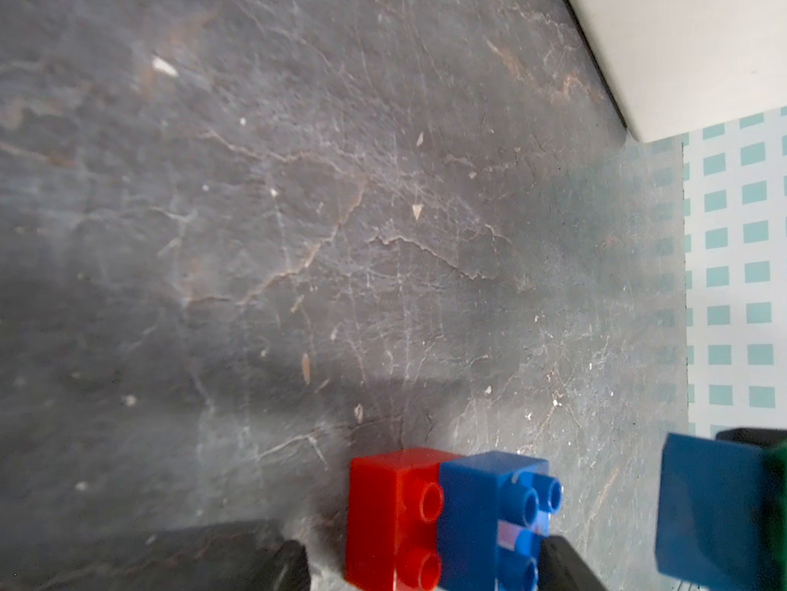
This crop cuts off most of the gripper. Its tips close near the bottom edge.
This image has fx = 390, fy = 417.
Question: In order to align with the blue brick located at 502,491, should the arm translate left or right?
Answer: right

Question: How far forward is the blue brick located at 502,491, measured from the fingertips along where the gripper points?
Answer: 1 cm

